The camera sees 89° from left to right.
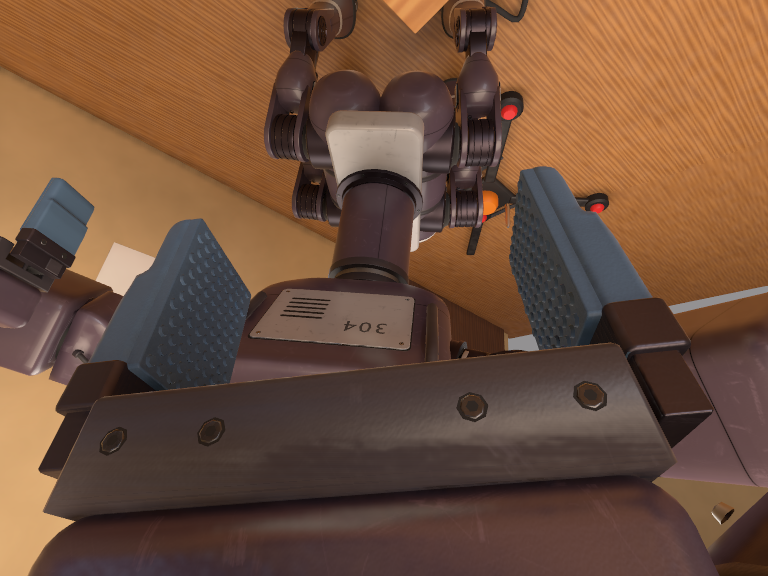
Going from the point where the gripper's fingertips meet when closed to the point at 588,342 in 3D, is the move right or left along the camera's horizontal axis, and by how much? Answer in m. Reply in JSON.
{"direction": "right", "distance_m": 0.050}

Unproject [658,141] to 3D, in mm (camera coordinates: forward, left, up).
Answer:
(1386, -966, 516)

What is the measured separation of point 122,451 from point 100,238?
5.628 ft

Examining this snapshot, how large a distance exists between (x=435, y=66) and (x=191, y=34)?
0.759 metres

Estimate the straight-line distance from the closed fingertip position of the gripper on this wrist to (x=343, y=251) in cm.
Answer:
63.7

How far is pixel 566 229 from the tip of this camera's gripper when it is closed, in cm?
6.2

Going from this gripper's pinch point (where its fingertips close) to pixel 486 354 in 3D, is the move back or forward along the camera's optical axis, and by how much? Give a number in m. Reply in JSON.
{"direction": "forward", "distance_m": 0.388}

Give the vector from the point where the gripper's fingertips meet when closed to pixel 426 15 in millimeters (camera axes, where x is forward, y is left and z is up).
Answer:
(274, -49, 264)

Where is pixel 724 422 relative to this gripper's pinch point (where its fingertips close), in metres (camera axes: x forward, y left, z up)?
(0.122, -0.224, -0.102)

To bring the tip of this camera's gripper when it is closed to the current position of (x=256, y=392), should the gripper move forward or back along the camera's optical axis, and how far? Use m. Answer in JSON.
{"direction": "back", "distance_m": 0.061}

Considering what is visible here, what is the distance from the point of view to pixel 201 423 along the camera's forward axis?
0.067 m

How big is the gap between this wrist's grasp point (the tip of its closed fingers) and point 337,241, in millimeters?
679

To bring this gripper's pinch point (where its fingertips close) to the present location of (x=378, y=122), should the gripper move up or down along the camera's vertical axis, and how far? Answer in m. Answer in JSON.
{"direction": "up", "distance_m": 0.287}

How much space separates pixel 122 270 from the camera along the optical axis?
1.463 meters

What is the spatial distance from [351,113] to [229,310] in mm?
691

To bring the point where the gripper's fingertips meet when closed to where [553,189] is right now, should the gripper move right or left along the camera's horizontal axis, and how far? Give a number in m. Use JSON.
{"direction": "right", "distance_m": 0.050}

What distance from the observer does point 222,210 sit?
1.800 metres

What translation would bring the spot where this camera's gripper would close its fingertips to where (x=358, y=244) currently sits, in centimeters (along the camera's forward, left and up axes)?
(62.1, 4.3, 6.7)

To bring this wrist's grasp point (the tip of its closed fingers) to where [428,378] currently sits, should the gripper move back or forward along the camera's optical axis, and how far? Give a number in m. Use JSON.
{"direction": "back", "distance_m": 0.064}

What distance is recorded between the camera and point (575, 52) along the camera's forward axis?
1.143m
